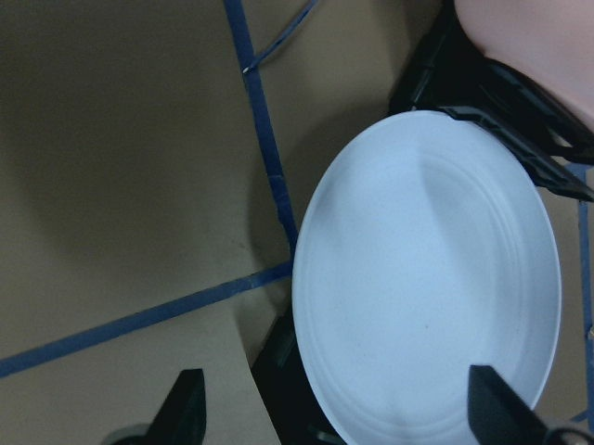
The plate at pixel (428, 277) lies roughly 13.1cm from the fingertips.
